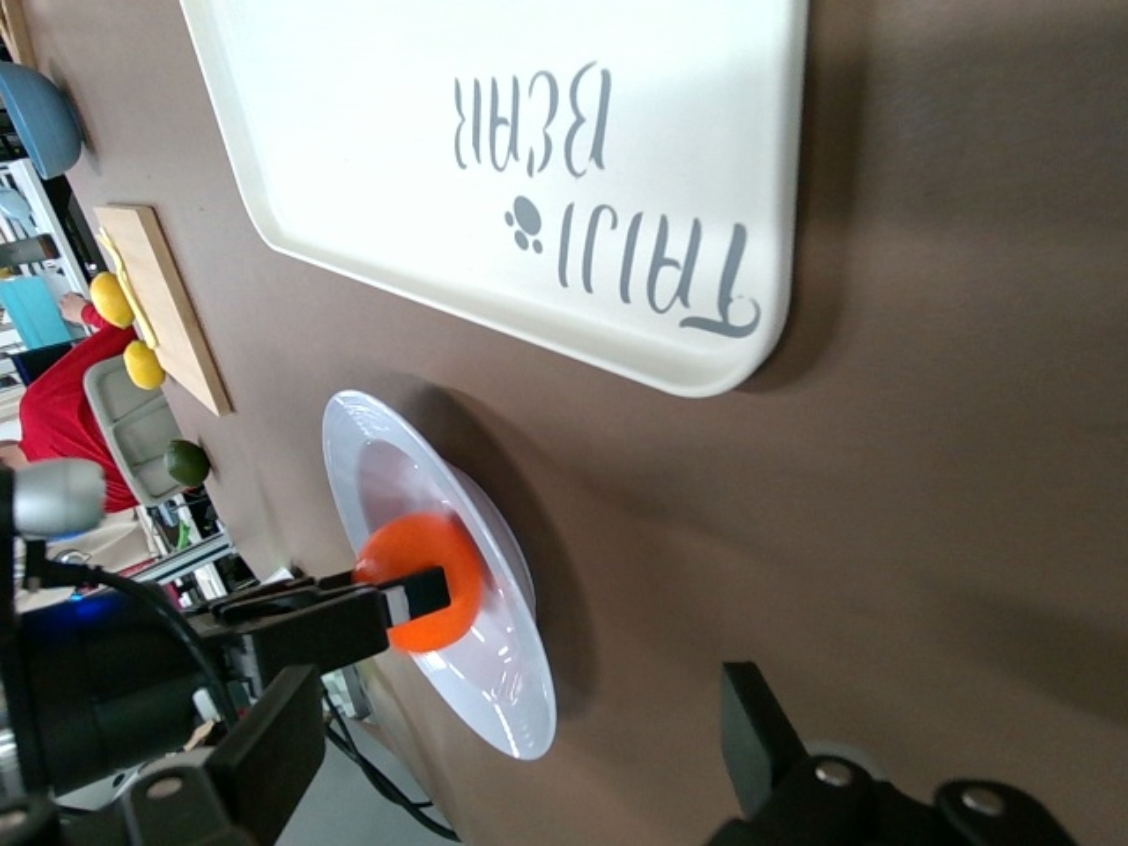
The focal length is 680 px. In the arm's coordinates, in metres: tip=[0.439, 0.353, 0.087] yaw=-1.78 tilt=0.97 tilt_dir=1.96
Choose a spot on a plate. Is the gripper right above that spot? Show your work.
Plate: pixel (503, 670)
Spot straight below the gripper: (749, 514)
Error right in the image ≈ -0.120 m
Error up in the image ≈ -0.185 m
Image right, in the arm's axes = (cos(yaw), sin(yaw)) = (cos(-1.78), sin(-1.78)) = (-0.208, -0.978)
Image up, in the arm's axes = (-sin(yaw), cos(yaw)) = (0.978, -0.208)
Move = error right × image right + error up × image up = -0.120 × (-0.208, -0.978) + (-0.185) × (0.978, -0.208) = (-0.156, 0.156) m
Goal = tip + move = (0.439, 0.353) + (-0.156, 0.156) = (0.283, 0.509) m
Distance to move = √((-0.156)² + 0.156²) = 0.221 m
Lined up (within 0.02 m)? 0.221 ≥ 0.02, so no
